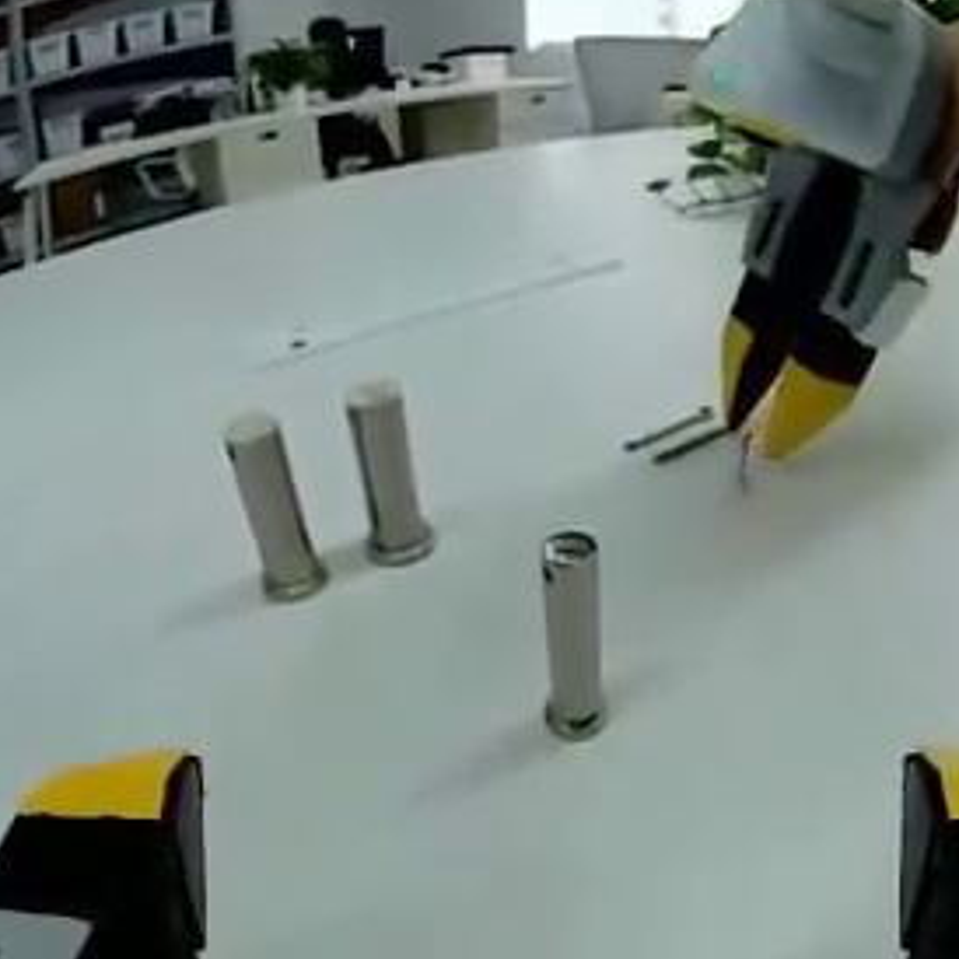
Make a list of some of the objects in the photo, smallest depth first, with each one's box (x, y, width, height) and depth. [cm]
1. silver metal cylinder: [539, 532, 67, 210], 16.8 cm
2. silver metal cylinder: [346, 382, 88, 185], 23.9 cm
3. silver metal cylinder: [224, 410, 105, 192], 24.8 cm
4. gray chair: [574, 35, 130, 98], 158.8 cm
5. white desk: [14, 77, 556, 185], 322.5 cm
6. white storage bin: [28, 32, 46, 45], 353.8 cm
7. white storage bin: [74, 21, 45, 45], 371.1 cm
8. white storage bin: [42, 112, 42, 49], 382.2 cm
9. white storage bin: [122, 10, 46, 42], 386.7 cm

